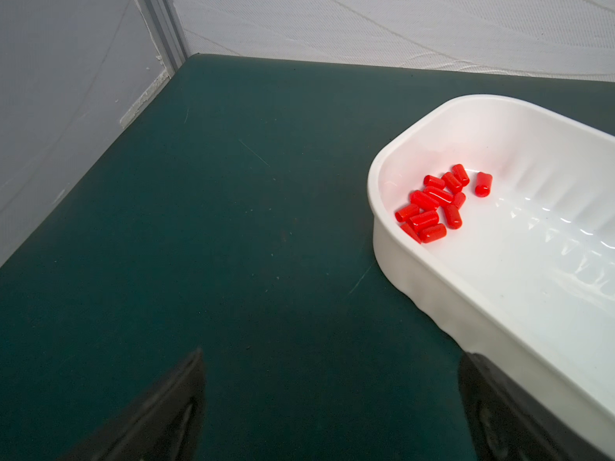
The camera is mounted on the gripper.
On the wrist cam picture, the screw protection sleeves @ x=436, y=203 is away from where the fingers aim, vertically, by 0.2 inches up.
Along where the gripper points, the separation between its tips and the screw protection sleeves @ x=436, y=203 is 5.3 inches.
